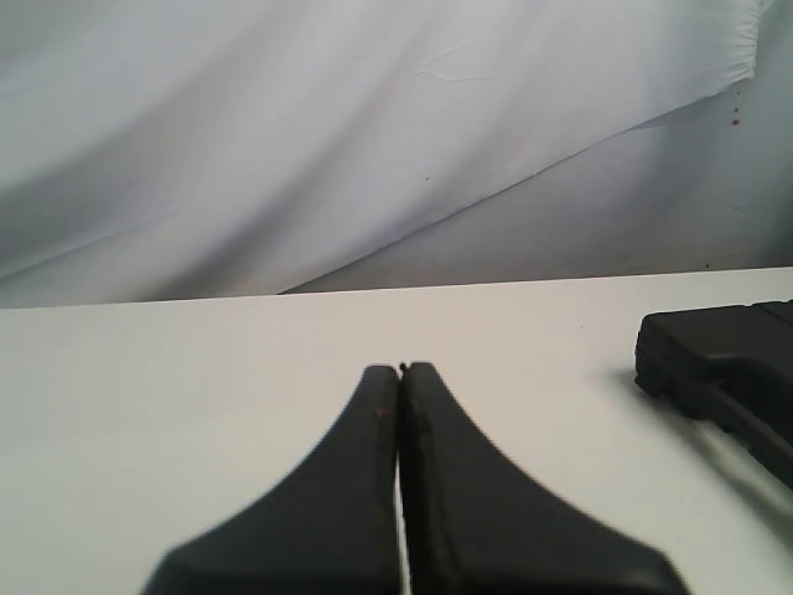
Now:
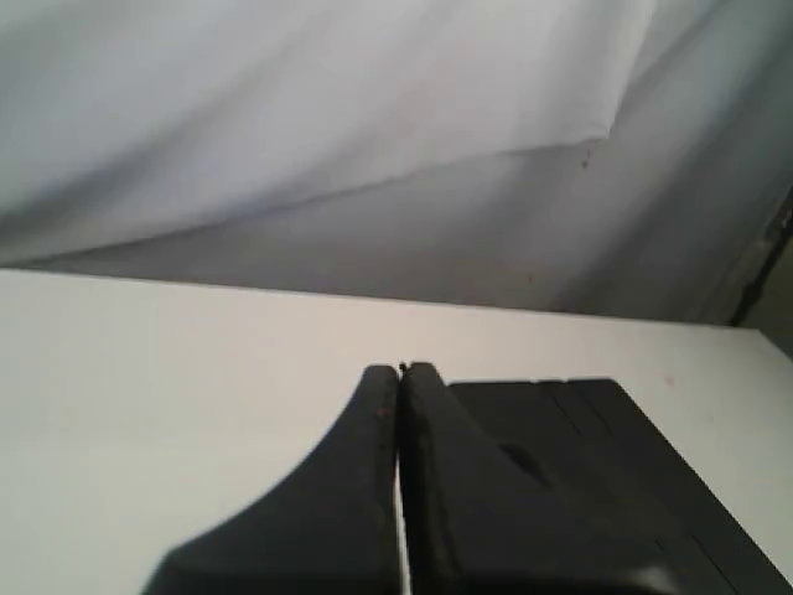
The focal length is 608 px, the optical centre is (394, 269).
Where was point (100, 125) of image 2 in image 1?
[253, 177]
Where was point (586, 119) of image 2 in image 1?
[724, 64]
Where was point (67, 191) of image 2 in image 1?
[233, 246]
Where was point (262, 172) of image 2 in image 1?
[399, 195]
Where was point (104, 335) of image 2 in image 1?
[282, 331]
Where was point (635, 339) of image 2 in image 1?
out of view
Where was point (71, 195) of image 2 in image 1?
[237, 249]
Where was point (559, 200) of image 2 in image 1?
[717, 160]
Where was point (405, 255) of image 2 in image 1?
[559, 257]
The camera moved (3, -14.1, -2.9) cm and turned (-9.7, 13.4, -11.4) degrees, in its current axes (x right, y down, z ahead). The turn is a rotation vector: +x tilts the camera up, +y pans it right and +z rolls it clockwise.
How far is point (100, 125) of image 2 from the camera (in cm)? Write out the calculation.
In image 1: (253, 177)
Lens distortion: small
Without the rotation = (253, 177) rotated by (9.7, -13.4, 11.4) degrees = (117, 9)
Parallax in y = 9 - 125 = -116 px
Pixels from centre = 9 - 269 = -260 px
Depth = (focal length * move down - pixels from centre * move ahead) / parallax = (608 * (-14.1) - (-260) * (-2.9)) / (-116) = (-8572.8 - 754) / (-116) = -9326.8 / (-116) = 80.4 cm
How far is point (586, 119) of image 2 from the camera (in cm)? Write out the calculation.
In image 1: (724, 64)
Lens distortion: small
Without the rotation = (724, 64) rotated by (9.7, -13.4, 11.4) degrees = (614, 25)
Parallax in y = 25 - 119 = -94 px
Pixels from centre = 25 - 269 = -244 px
Depth = (focal length * move down - pixels from centre * move ahead) / parallax = (608 * (-14.1) - (-244) * (-2.9)) / (-94) = (-8572.8 - 707.6) / (-94) = -9280.4 / (-94) = 98.7 cm
